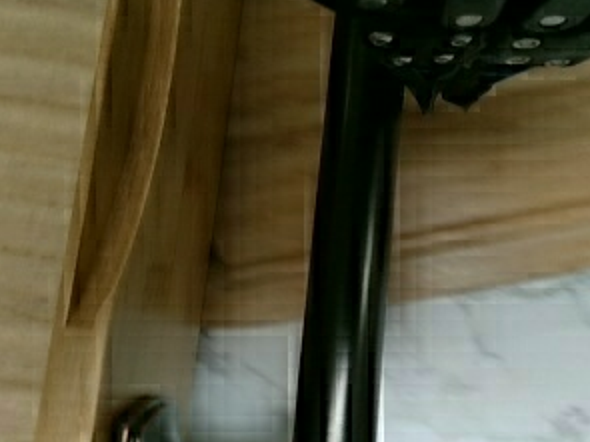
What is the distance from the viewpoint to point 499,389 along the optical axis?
0.743ft

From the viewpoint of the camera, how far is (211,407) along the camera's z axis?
8.94 inches

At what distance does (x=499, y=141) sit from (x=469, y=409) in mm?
101

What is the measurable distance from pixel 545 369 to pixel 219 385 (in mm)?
121

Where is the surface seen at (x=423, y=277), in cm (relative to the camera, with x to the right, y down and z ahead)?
(4.8, 2.1, 22.8)

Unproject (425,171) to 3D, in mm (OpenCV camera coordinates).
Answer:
(49, -19, 231)

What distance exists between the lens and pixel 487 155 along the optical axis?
0.230 meters

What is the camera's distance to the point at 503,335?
0.229 m

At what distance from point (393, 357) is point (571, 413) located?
0.222ft

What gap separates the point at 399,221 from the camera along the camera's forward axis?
0.751 feet

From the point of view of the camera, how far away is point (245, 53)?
24.2cm

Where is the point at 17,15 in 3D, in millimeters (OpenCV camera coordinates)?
(-105, -78, 238)

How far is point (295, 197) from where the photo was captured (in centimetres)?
23.3

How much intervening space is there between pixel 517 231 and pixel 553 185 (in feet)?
0.072

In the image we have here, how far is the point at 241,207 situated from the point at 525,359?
12.1cm

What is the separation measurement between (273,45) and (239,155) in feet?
0.149

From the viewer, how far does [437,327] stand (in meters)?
0.231

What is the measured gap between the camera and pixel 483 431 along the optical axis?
225 mm
